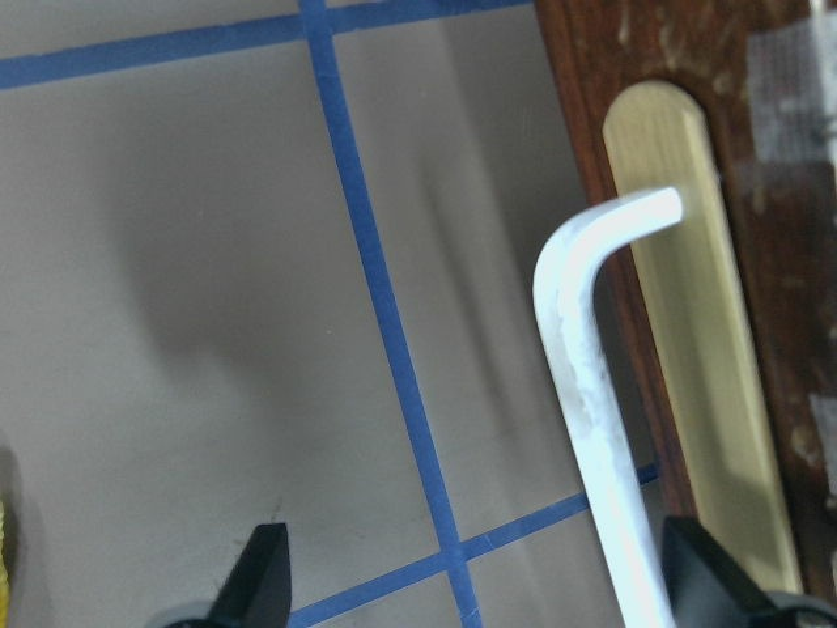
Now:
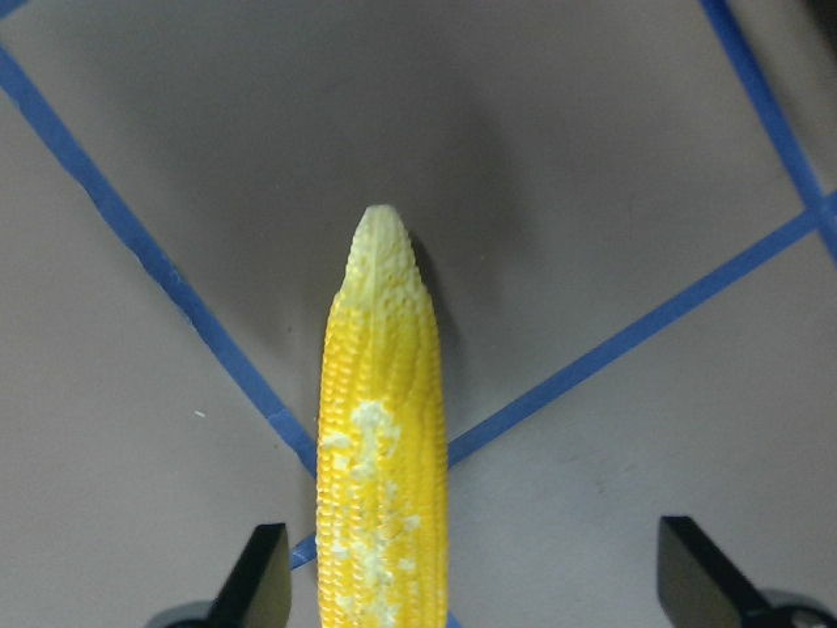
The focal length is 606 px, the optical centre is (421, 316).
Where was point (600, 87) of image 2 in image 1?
[266, 392]
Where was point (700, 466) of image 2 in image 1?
out of view
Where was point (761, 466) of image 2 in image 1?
out of view
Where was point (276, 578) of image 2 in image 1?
on the gripper
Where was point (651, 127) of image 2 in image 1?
[307, 439]
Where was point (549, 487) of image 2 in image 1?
out of view
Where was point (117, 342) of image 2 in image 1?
out of view
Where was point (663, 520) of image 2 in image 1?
on the gripper
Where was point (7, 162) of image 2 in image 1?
out of view
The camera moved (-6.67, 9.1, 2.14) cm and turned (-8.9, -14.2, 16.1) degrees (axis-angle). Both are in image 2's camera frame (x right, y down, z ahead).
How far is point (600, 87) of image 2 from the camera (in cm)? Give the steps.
In image 1: (266, 392)
Lens distortion: small
Without the rotation = (266, 392) rotated by (8.9, 14.2, -16.1) degrees = (432, 315)
Parallax in y = 315 − 87 = 228 px
Pixels from centre = 315 − 316 = -1 px
Depth = (focal length × move down − pixels from centre × move ahead) / parallax = (606 × 9.1 − (-1) × 2.14) / 228 = (5514.6 − (-2.14)) / 228 = 5516.74 / 228 = 24.2 cm
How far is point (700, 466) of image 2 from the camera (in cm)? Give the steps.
In image 1: out of view, so can't triangulate
Estimated depth ≈ 28.1 cm
